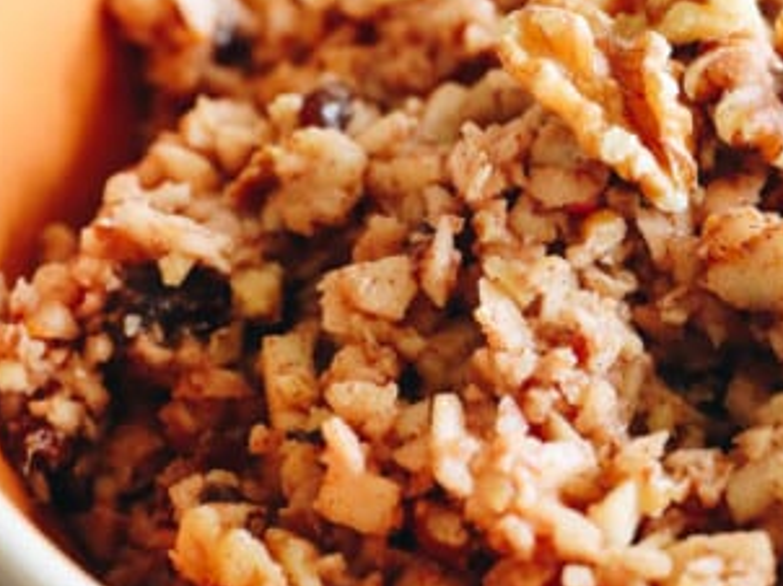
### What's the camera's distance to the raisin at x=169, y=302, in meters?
0.34 meters

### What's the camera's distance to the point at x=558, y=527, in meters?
0.31 meters

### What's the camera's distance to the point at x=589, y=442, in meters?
0.32 meters

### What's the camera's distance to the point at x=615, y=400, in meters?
0.32 meters

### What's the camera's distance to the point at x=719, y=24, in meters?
0.33 meters

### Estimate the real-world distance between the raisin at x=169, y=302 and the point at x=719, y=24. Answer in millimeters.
67 millimeters

